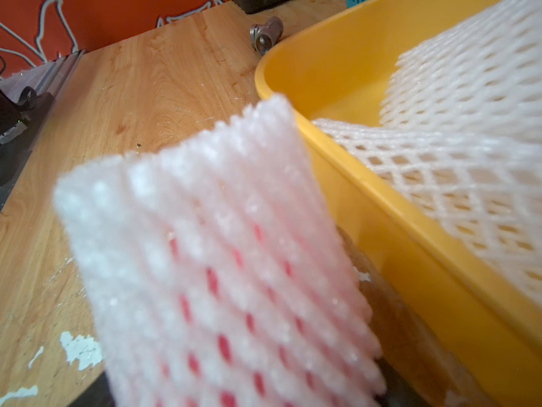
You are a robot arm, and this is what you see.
<question>Sideways distance, fingertips to the yellow tray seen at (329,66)? Reply in plain English.</question>
<answer>The off-center distance of the yellow tray from the gripper centerline is 6 cm to the right.</answer>
<question>How far from the camera would you say the yellow tray is? Reply in plain English.</question>
<answer>The yellow tray has a depth from the camera of 17 cm.</answer>
